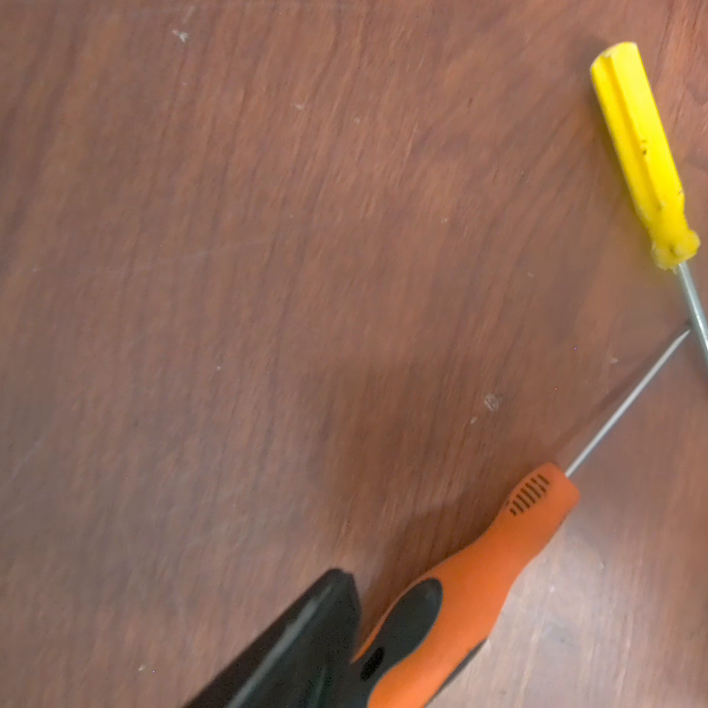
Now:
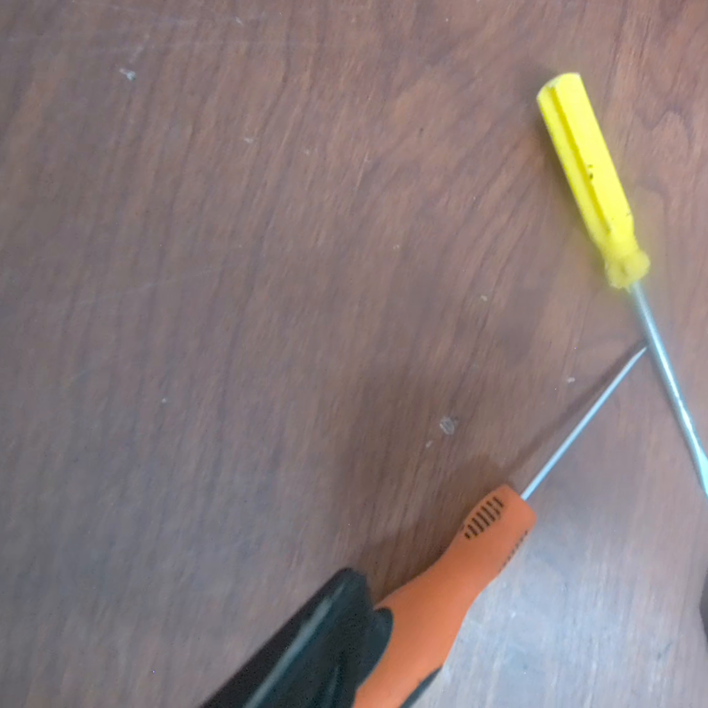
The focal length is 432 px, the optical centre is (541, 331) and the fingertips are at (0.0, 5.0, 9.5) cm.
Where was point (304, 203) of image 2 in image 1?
[354, 173]
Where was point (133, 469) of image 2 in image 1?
[189, 434]
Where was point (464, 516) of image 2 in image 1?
[509, 492]
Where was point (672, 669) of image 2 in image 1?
[703, 649]
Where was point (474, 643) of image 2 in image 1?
[514, 616]
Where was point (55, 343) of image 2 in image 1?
[114, 308]
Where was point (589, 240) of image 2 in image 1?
[637, 218]
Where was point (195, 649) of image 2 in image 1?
[249, 610]
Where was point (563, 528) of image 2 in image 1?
[602, 509]
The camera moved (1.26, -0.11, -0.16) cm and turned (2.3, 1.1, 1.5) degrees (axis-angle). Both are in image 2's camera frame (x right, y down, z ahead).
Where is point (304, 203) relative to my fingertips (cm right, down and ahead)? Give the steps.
In image 1: (354, 173)
Lens distortion: small
With the camera's turn undone = (354, 173) rotated by (-2.3, -1.1, -1.5) degrees = (343, 196)
Shift in x = 343 - 304 = 39 px
Pixels from centre = 343 - 541 = -198 px
Depth = (focal length · move right - pixels from centre · move ahead) / shift = (432 · 1.26 - (-198) · (-0.16)) / 39 = (544.32 - 31.68) / 39 = 512.64 / 39 = 13.1 cm
Right of the camera ≈ -7.2 cm
Down from the camera ≈ -3.7 cm
Offset = (right, down, depth) - fingertips = (-7.2, -3.7, 13.1) - (0.0, 5.0, 9.5) = (-7.2, -8.7, 3.6) cm
Between the fingers? no
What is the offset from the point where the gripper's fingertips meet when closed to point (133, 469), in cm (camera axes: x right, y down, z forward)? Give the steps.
In image 1: (189, 434)
Lens distortion: small
With the camera's turn undone = (189, 434) rotated by (-2.3, -1.1, -1.5) degrees = (174, 464)
Shift in x = 174 - 133 = 41 px
Pixels from centre = 174 - 541 = -367 px
Depth = (focal length · move right - pixels from centre · move ahead) / shift = (432 · 1.26 - (-367) · (-0.16)) / 41 = (544.32 - 58.72) / 41 = 485.6 / 41 = 11.8 cm
Right of the camera ≈ -11.2 cm
Down from the camera ≈ 3.5 cm
Offset = (right, down, depth) - fingertips = (-11.2, 3.5, 11.8) - (0.0, 5.0, 9.5) = (-11.2, -1.5, 2.3) cm
Between the fingers? no
